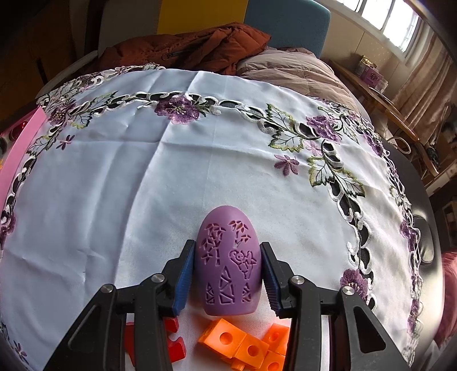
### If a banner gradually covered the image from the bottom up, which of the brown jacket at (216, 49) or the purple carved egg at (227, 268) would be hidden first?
the purple carved egg

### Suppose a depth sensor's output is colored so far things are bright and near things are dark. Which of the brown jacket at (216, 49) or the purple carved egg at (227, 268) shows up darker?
the purple carved egg

